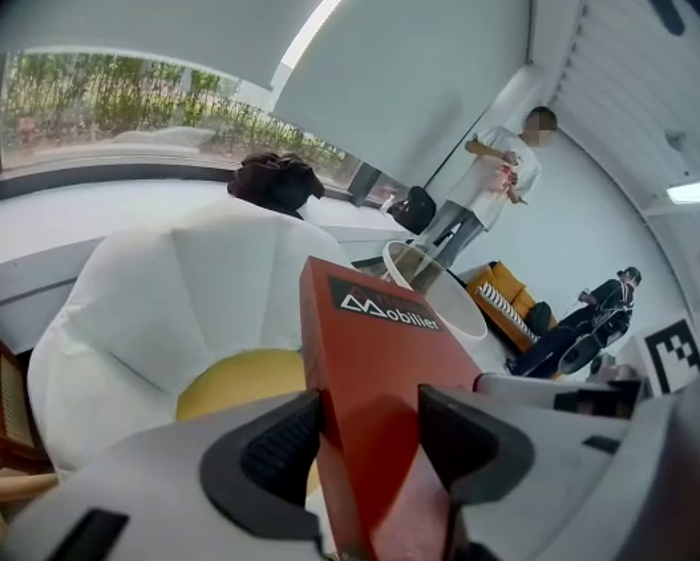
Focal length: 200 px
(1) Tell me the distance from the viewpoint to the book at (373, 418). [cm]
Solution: 9.6 cm
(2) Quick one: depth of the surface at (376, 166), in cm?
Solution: 110.5 cm
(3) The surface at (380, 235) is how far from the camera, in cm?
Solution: 133.3 cm
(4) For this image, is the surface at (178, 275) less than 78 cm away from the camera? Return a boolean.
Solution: true
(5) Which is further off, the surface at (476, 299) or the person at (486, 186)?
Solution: the surface at (476, 299)
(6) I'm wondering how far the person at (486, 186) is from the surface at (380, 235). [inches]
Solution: 29.4 in
